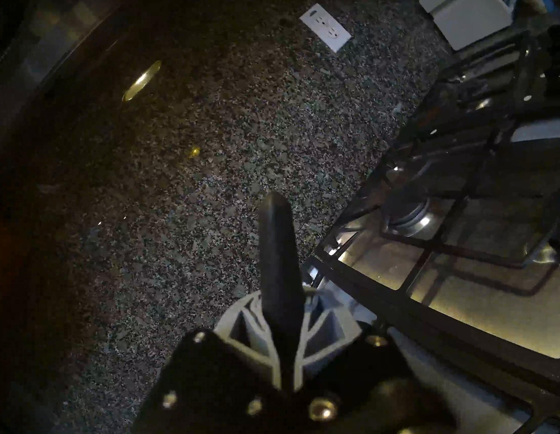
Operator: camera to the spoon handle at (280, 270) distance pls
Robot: The camera is 10.4 cm from the spoon handle at (280, 270).
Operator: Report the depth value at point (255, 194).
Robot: I'd say 50.3 cm.
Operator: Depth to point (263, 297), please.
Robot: It's roughly 10.3 cm from the lens.
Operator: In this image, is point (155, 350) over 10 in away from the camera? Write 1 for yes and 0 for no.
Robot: 1
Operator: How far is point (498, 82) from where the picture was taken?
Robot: Around 33.6 cm.
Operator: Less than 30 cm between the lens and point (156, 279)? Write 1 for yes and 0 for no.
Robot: 0
